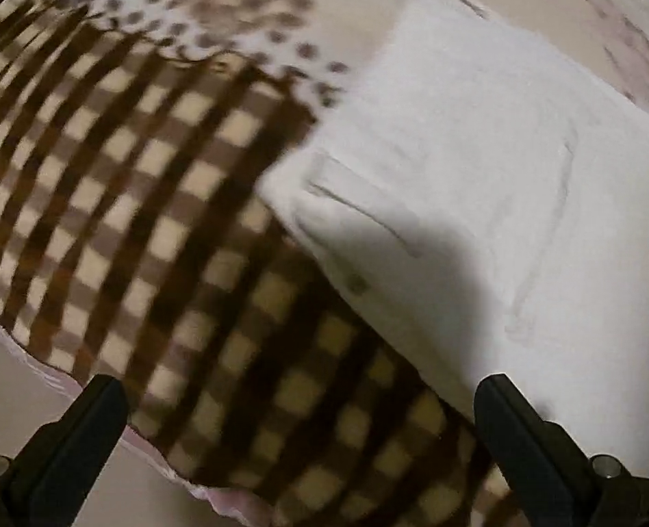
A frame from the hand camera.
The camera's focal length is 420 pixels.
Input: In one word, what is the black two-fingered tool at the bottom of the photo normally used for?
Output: Grasping
Input: I want to know how far the spot located at x=515, y=199 is from the camera. I need it in millimetres. A rough figure will do.
Output: 188
Input: Which object lies further away from the lens, the surface at x=580, y=376 or the surface at x=494, y=3?
Output: surface at x=494, y=3
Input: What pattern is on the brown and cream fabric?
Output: A checked gingham pattern
Input: Estimate, in the real 3D scene, the distance from the surface at x=357, y=199 to the spot located at x=515, y=199. I need it in millimetres. A rough figure will do.
Output: 80
Input: Could you tell me how far apart the surface at x=622, y=83 and the surface at x=580, y=376 really are in millimetres? A rough figure will do.
Output: 214
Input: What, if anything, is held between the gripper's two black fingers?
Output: The open gripper does not appear to be holding anything.
